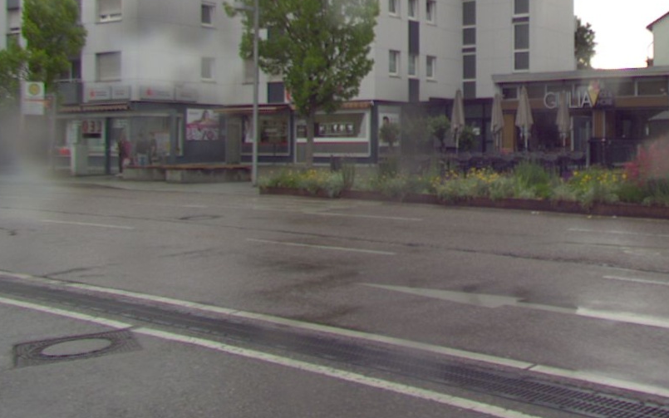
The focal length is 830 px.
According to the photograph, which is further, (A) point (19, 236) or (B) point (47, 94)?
(B) point (47, 94)

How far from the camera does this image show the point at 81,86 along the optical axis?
4303 cm

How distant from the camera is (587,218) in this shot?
13.3 meters

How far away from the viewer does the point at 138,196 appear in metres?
23.1

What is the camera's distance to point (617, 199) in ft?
45.3

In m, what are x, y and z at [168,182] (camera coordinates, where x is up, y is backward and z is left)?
(0.91, -28.66, 5.26)

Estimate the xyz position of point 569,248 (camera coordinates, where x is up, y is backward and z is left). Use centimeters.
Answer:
(-49, -1000, -289)

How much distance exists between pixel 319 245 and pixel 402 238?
120 centimetres

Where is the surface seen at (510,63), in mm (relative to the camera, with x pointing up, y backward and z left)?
(7095, -40793, -8842)

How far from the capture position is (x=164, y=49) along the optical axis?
136 feet

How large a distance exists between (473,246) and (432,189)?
23.8 feet

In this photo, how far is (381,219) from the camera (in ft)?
46.8

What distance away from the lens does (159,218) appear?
1646 centimetres

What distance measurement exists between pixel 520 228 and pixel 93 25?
112 feet

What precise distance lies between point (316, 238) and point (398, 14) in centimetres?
2834

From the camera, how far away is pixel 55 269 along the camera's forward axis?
10403mm

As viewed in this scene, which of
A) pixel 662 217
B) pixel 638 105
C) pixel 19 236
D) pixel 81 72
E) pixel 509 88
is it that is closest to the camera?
pixel 662 217

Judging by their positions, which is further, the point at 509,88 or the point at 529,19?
the point at 529,19

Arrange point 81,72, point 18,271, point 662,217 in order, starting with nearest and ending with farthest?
1. point 18,271
2. point 662,217
3. point 81,72

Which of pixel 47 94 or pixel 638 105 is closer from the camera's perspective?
pixel 638 105

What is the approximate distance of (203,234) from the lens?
524 inches

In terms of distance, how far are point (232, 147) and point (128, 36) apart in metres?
7.58

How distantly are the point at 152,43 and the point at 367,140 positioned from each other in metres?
11.4
